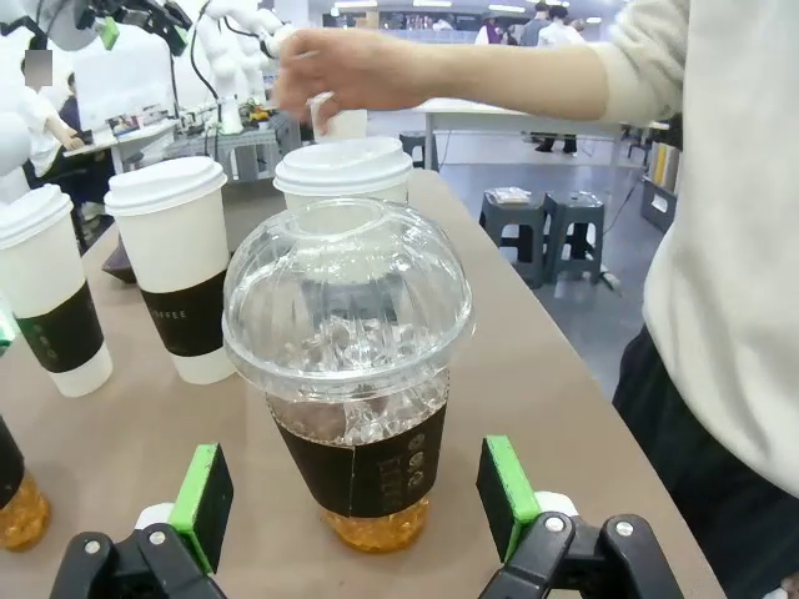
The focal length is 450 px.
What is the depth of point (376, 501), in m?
0.182
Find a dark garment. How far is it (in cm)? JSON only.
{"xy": [742, 518], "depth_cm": 26.5}
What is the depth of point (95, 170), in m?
2.343
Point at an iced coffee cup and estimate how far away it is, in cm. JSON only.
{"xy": [347, 293], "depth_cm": 13.6}
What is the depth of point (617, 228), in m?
2.886
